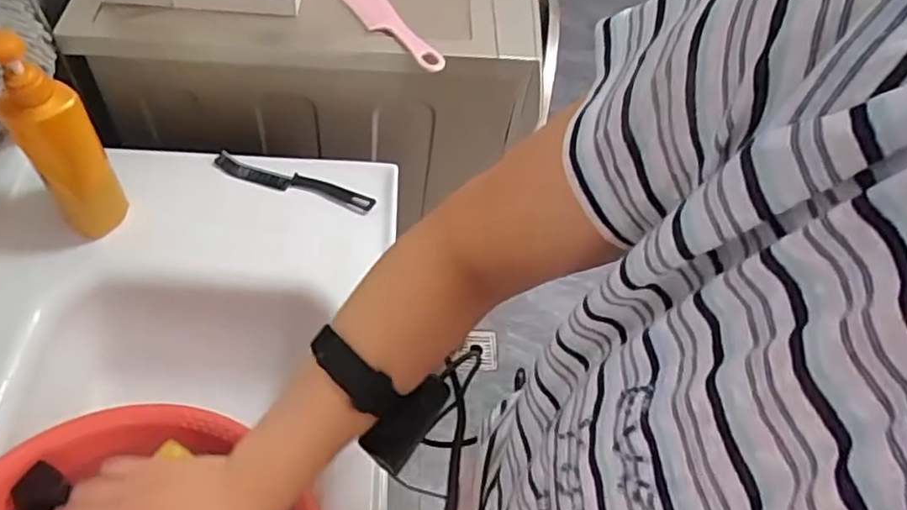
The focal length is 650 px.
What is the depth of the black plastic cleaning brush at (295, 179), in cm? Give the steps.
Opposite edges: (213, 161), (374, 207)
Real span parallel to the image plane ≈ 21.0 cm
Span in pixels = sqrt((374 - 213)^2 + (207 - 161)^2) = 167 px
Distance = focal length * real span / span in pixels = 650 * 21.0 / 167 = 81.7 cm
